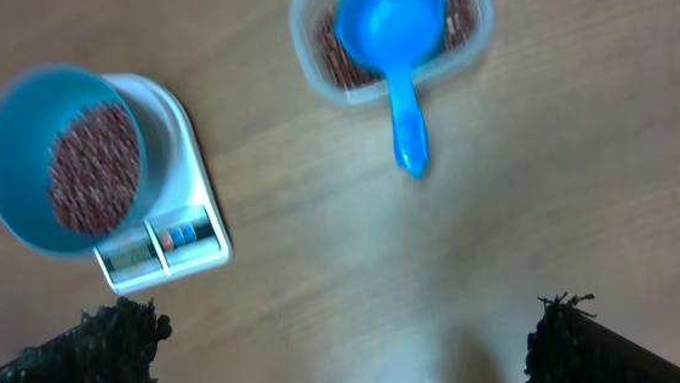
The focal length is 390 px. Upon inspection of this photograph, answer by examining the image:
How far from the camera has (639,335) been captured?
356 mm

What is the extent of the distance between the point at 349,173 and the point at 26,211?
313 mm

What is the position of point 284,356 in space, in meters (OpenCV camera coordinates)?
(-0.059, 0.178, 0.428)

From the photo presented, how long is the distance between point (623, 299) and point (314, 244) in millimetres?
298

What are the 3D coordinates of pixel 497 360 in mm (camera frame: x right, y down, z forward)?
(155, 165, 383)

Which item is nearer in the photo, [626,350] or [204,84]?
[626,350]

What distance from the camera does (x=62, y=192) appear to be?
40.1 centimetres

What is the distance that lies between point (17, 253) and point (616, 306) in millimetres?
664

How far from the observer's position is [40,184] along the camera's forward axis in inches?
15.80

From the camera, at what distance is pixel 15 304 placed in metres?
0.493

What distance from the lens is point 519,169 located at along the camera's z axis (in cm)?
36.8

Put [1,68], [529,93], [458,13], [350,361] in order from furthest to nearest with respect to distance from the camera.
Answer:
[1,68] → [350,361] → [529,93] → [458,13]

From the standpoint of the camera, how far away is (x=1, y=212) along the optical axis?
1.196 ft

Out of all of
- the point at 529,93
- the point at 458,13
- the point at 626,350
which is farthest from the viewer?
the point at 529,93

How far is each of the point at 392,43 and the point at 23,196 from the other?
0.381m

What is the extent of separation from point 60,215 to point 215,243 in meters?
0.153

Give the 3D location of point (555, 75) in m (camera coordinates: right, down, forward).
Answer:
(0.202, -0.108, 0.357)

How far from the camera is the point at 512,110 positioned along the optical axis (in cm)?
36.6

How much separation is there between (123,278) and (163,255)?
0.059 meters

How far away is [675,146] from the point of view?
1.115 feet

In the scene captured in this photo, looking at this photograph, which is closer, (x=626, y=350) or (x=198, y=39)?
(x=626, y=350)

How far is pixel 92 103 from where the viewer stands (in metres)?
0.401
